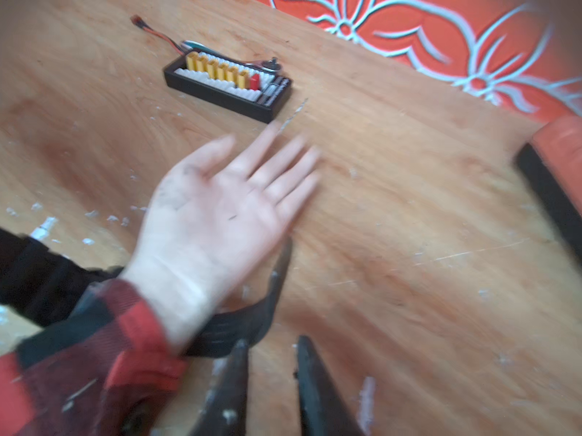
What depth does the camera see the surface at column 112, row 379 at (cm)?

9.7 centimeters

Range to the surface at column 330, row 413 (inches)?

2.5 inches

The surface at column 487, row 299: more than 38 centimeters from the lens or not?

no

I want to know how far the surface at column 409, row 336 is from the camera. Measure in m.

0.175 meters

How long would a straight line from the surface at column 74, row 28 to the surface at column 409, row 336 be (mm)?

559 millimeters

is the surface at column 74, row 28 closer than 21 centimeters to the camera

no

